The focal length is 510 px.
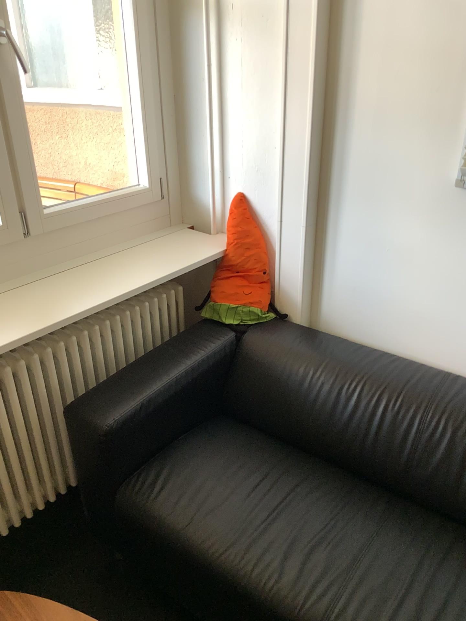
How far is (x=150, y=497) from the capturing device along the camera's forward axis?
154 centimetres

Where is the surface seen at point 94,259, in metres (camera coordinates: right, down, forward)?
(-0.51, -0.16, 1.92)

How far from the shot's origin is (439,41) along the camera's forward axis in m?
1.39

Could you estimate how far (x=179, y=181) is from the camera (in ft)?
7.14

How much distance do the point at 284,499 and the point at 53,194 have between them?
2.12 m

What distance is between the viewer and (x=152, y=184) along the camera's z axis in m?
2.16

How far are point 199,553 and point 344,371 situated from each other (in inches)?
28.6

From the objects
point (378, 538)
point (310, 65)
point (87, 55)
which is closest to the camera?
point (378, 538)

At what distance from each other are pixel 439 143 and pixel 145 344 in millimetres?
1244

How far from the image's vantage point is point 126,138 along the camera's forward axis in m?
2.24

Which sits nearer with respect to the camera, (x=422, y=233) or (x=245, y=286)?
(x=422, y=233)

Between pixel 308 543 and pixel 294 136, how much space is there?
1259mm

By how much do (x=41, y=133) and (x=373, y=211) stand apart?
1692 millimetres

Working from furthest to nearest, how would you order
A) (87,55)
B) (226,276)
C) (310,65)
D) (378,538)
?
(87,55) > (226,276) > (310,65) > (378,538)

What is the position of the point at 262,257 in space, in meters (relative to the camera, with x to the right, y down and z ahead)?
(0.12, -0.18, 2.01)

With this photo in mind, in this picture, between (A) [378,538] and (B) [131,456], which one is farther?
(B) [131,456]

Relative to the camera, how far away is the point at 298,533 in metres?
1.38

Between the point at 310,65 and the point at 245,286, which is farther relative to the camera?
the point at 245,286

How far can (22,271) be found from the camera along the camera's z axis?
68.9 inches

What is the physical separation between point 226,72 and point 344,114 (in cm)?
50

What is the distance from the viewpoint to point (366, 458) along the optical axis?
1.62 m

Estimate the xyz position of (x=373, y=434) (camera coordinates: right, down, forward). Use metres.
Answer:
(0.44, 0.41, 1.60)

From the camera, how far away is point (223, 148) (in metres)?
1.99
